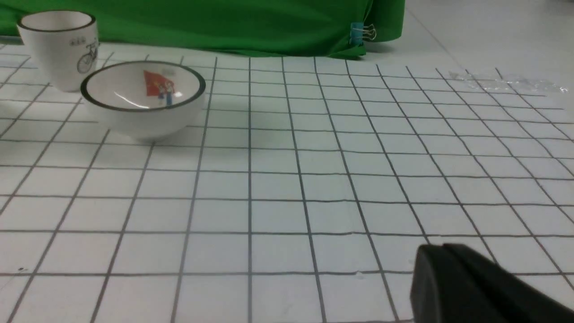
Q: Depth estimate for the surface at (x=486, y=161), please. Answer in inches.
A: 17 inches.
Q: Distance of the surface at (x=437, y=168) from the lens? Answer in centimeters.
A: 42 centimeters.
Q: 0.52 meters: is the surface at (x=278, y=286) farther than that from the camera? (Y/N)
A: N.
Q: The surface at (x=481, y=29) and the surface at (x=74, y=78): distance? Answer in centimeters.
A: 76 centimeters.
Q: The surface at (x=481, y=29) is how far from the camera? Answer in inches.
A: 33 inches.
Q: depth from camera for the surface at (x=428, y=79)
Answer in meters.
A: 0.61 meters.
